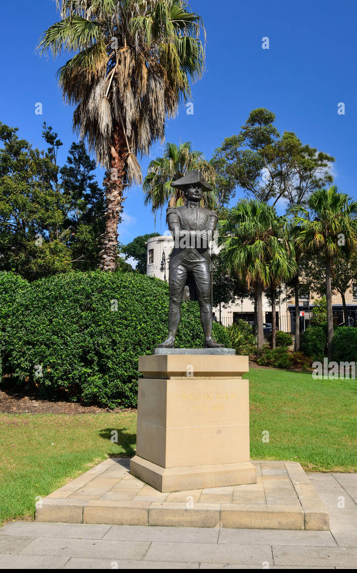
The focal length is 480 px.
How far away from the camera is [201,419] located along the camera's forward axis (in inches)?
215

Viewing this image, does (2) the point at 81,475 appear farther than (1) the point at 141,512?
Yes

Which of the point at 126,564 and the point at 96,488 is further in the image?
the point at 96,488

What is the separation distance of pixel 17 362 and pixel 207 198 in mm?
11220

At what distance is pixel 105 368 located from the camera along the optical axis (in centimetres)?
1078

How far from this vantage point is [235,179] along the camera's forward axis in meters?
29.2

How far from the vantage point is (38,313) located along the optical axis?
11.0 m

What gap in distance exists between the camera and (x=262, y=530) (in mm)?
4318

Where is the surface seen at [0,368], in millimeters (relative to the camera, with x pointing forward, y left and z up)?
(11642, 4262, -1957)

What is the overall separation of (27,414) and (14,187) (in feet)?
25.7

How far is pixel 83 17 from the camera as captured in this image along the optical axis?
1327 centimetres

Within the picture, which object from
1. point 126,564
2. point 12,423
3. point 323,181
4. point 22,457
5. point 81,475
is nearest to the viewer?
point 126,564

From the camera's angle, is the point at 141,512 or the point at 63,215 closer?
the point at 141,512

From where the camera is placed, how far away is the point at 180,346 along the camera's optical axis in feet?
36.7

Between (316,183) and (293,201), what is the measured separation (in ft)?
5.86

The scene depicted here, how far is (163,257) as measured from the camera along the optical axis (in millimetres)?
24546

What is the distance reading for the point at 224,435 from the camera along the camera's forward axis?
5.57 metres

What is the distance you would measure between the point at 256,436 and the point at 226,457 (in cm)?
337

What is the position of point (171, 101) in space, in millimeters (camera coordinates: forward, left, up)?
(14317, 225, 5671)

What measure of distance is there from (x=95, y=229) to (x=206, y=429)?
42.0 feet

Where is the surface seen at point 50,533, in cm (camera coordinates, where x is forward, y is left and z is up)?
(427, 111, -214)

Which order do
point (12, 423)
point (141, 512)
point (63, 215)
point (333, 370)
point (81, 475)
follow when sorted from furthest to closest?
1. point (333, 370)
2. point (63, 215)
3. point (12, 423)
4. point (81, 475)
5. point (141, 512)

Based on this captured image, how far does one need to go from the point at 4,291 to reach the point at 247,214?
14.0m
